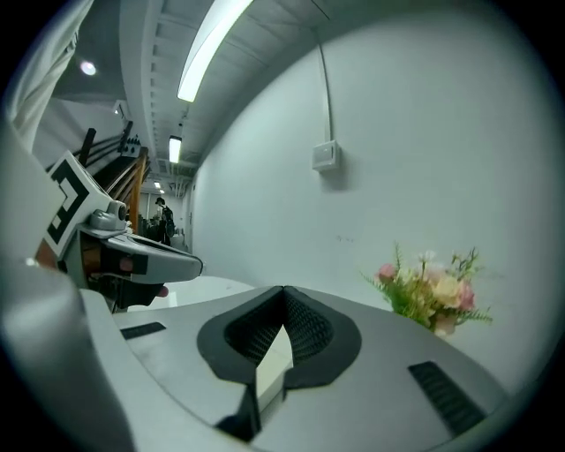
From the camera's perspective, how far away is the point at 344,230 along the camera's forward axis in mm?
385

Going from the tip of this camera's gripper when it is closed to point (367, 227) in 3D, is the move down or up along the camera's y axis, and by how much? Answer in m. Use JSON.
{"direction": "up", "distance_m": 0.041}

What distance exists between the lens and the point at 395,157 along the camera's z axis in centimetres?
27.8

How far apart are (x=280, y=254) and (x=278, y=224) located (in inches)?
5.31

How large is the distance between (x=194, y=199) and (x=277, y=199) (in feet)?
9.36

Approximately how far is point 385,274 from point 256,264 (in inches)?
25.20

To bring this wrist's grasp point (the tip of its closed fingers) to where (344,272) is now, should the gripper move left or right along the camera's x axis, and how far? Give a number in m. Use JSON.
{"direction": "right", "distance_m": 0.194}

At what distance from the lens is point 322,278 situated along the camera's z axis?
0.43 meters

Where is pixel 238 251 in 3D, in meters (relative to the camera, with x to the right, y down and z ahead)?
(-0.311, 0.196, 0.888)

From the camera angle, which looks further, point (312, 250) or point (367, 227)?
point (312, 250)

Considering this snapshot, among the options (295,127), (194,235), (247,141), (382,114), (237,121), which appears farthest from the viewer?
(194,235)

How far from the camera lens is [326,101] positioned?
0.41m

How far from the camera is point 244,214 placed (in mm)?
837

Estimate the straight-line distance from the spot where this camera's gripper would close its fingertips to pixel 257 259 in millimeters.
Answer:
639

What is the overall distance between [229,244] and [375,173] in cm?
103.4

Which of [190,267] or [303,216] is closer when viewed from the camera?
[190,267]

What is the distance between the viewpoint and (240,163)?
93.7 cm

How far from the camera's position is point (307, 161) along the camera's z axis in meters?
0.49

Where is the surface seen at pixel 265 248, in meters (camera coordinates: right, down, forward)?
(-0.093, 0.129, 0.663)

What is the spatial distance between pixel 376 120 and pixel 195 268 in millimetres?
553

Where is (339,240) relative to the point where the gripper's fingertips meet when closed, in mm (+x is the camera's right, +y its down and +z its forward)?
(180, 2, 289)

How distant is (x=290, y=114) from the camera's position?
0.57 m

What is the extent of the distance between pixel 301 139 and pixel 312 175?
0.19 m

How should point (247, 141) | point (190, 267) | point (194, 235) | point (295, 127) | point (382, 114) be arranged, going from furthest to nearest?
1. point (194, 235)
2. point (247, 141)
3. point (295, 127)
4. point (382, 114)
5. point (190, 267)

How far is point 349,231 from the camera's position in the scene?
1.229ft

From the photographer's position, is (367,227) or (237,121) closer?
(367,227)

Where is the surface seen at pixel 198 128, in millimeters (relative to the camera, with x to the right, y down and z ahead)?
(-1463, -1619, 1774)
